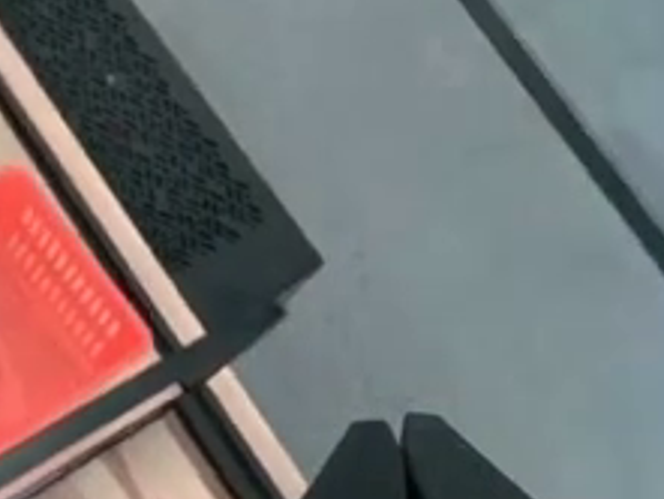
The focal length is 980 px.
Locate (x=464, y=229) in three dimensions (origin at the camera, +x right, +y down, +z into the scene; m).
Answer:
(0.242, -0.034, 1.821)

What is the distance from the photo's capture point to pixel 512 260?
1.843 meters

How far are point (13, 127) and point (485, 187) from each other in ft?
4.594

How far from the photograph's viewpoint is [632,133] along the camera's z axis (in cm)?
213.2

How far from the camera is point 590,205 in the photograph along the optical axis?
198.9cm

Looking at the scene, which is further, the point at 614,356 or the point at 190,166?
the point at 614,356

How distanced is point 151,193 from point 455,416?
2.905 ft

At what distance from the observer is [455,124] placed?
6.317 feet

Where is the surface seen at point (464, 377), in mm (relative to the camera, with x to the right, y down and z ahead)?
(226, 223, 1686)

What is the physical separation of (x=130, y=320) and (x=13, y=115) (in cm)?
18.4

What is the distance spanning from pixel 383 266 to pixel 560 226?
42.4cm

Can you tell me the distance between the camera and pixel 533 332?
179.2 cm

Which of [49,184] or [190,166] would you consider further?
[190,166]

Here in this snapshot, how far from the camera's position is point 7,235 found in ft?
1.578

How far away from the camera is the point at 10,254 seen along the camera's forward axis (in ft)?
1.592

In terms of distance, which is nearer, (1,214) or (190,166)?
(1,214)

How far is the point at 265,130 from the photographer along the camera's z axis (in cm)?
172.4

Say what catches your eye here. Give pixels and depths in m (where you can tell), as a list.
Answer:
- black wire bar (25, 464)
- black perforated strip (112, 82): 0.956 m
